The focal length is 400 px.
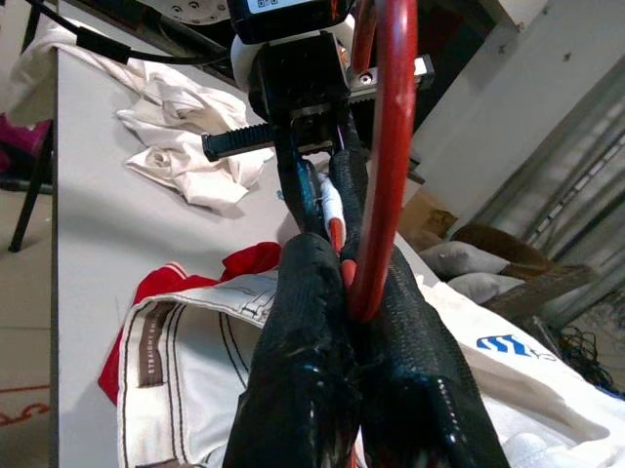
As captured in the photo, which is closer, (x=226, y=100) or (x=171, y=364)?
(x=171, y=364)

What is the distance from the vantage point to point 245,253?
0.41 meters

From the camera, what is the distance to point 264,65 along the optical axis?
0.618ft

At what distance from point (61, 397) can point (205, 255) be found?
0.20m

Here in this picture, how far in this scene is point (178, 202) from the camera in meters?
0.45

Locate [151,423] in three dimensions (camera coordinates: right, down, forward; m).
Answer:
(-0.078, 0.095, 0.192)

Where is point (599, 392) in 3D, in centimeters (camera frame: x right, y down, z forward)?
(18.9, 10.7, 26.1)

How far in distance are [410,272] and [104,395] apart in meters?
0.22

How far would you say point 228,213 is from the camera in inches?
19.45

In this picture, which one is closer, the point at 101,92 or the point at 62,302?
the point at 62,302

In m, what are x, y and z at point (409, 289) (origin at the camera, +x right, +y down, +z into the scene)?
(0.016, 0.010, 0.066)

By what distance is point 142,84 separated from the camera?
1.975 feet

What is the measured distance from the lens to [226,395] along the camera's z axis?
0.674 feet

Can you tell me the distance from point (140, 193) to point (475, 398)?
418 millimetres

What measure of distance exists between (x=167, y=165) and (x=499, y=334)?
0.39 meters

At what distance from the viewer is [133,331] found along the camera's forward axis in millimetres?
221

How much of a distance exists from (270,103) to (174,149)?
320 mm

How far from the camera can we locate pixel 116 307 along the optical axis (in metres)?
0.28

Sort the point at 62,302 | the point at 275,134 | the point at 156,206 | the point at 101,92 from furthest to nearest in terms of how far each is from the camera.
the point at 101,92 → the point at 156,206 → the point at 62,302 → the point at 275,134

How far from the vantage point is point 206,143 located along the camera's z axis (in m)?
0.21

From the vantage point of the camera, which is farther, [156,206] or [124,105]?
[124,105]

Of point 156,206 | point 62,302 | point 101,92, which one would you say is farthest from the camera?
point 101,92

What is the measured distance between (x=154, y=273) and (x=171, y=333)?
11.0 centimetres
